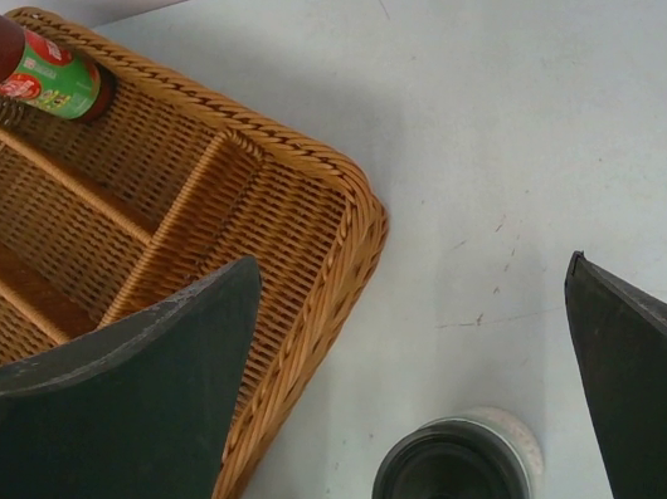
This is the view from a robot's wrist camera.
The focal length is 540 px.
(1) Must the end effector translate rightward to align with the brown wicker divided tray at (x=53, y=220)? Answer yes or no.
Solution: no
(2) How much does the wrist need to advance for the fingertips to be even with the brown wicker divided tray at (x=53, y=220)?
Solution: 193 mm
